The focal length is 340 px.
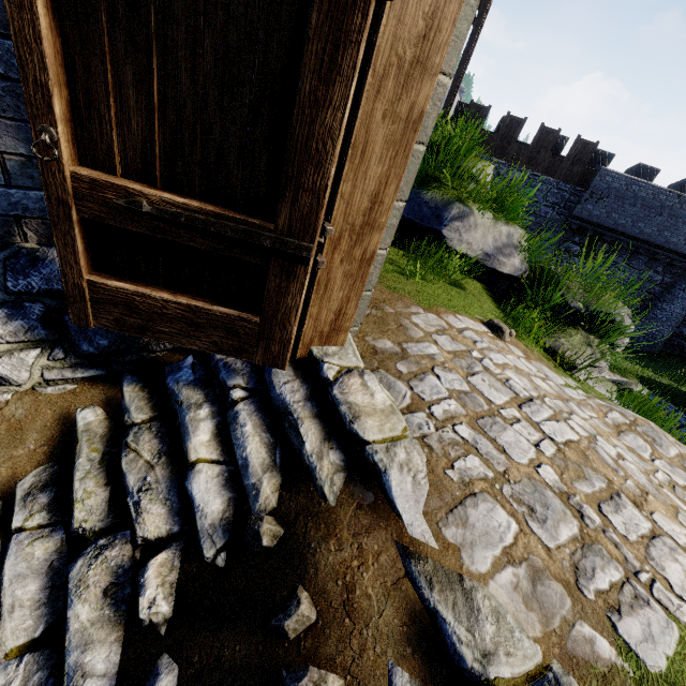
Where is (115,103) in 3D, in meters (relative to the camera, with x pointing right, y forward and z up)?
(-1.01, 1.52, 1.06)

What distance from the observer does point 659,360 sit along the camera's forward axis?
766 inches

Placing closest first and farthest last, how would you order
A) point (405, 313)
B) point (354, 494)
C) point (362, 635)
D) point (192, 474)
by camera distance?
1. point (362, 635)
2. point (354, 494)
3. point (192, 474)
4. point (405, 313)

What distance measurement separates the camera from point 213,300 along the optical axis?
2072 millimetres

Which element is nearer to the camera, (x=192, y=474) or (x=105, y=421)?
(x=192, y=474)

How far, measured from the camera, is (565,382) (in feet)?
14.0

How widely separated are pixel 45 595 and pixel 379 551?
69.2 inches

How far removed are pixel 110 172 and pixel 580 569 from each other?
3122 millimetres

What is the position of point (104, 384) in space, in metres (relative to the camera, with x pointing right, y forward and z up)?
(-1.75, 2.52, -0.30)

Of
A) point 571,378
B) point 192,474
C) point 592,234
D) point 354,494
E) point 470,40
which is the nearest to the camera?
point 354,494

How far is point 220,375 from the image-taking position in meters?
2.51

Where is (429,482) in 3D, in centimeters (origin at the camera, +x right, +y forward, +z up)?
(51, 203, -83)

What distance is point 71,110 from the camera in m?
1.55

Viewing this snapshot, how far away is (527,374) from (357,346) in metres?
1.87

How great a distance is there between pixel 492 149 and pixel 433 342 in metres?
21.2

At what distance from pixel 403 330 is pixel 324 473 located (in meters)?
1.70

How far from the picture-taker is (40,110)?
1474 millimetres

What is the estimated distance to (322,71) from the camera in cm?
138

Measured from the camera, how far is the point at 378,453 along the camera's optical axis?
2041 millimetres

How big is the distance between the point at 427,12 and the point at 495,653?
2.79m

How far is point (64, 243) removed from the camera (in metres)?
1.81

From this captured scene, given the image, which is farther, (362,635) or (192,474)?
(192,474)

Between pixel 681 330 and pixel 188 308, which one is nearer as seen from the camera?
pixel 188 308
